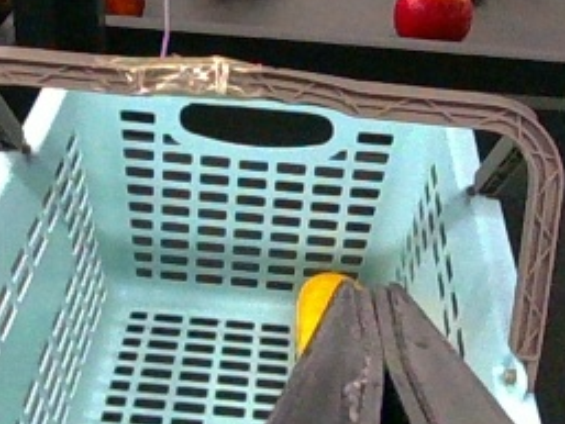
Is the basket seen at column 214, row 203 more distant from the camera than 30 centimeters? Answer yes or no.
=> Yes.
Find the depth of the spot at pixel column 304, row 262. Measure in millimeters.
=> The depth is 691 millimeters.
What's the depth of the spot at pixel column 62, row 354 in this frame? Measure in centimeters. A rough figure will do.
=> About 59 centimeters from the camera.
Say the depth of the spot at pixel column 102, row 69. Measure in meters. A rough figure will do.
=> Looks like 0.38 meters.
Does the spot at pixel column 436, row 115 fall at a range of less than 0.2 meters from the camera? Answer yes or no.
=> No.
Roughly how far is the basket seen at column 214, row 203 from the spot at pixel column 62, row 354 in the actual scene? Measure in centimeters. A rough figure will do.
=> The distance is about 16 centimeters.
